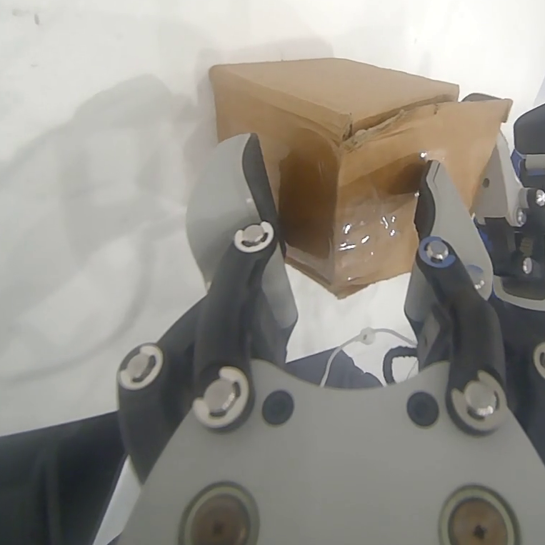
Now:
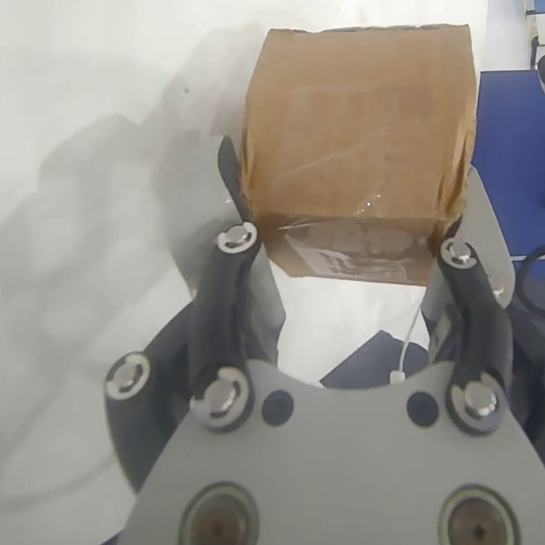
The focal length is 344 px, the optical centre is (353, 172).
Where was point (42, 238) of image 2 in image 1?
[131, 146]
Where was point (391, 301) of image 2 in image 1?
[368, 321]
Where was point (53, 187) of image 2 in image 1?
[154, 110]
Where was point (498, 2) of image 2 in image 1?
out of view
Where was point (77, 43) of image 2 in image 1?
[212, 9]
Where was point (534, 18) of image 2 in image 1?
out of view
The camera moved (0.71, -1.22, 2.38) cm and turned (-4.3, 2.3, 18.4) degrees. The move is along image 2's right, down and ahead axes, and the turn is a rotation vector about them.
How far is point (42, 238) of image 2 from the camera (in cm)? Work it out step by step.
Match in image 1: (131, 146)
Lens distortion: too large to triangulate
Depth ≈ 10.6 cm
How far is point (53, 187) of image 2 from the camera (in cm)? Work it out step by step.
Match in image 1: (154, 110)
Lens distortion: too large to triangulate
Depth ≈ 10.7 cm
